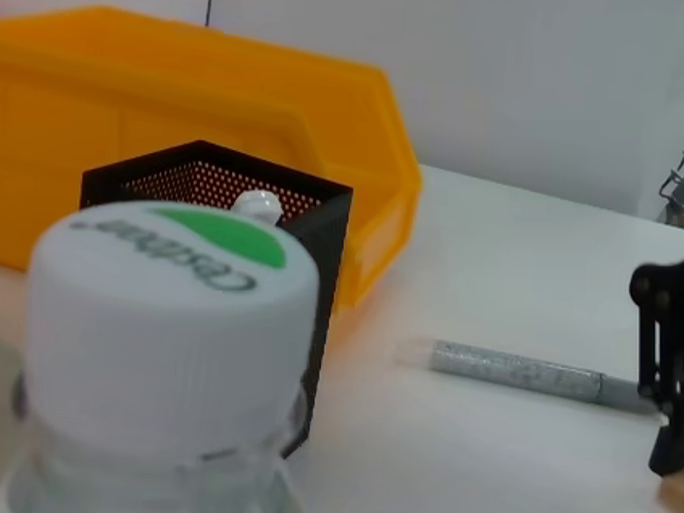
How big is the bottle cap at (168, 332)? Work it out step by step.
Physical size ≈ 3.1 cm
Edge pixels: (28, 316), (308, 349)
Apparent size = √((308 − 28)² + (349 − 316)²) = 282 px
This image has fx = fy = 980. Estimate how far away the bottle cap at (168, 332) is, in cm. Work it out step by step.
Depth = focal length × physical size / apparent size = 980 × 3.1 / 282 = 10.8 cm
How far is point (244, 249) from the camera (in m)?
0.112
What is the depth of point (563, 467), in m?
0.411
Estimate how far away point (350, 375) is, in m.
0.457
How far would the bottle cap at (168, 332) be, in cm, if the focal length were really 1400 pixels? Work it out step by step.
Depth = focal length × physical size / apparent size = 1400 × 3.1 / 282 = 15.4 cm
